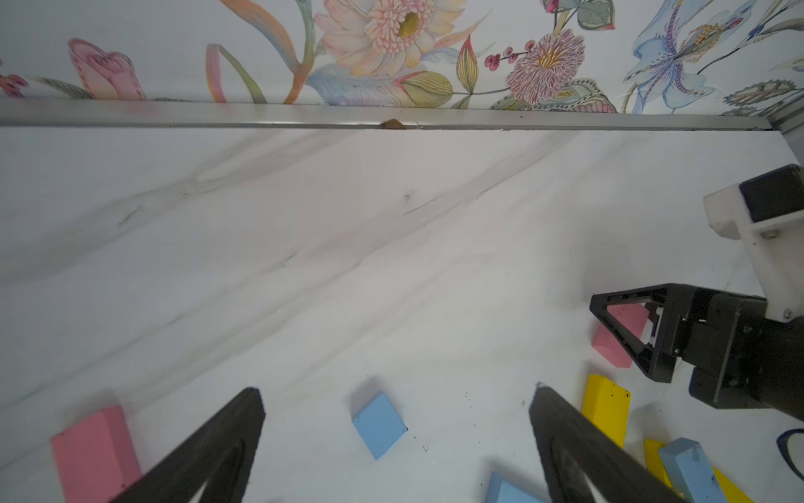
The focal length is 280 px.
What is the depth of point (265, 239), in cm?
24.4
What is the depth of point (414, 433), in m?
0.219
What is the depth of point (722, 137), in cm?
40.0
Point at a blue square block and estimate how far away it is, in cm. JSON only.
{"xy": [378, 423], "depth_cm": 20.4}
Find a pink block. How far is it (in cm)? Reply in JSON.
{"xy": [93, 447], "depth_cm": 17.3}
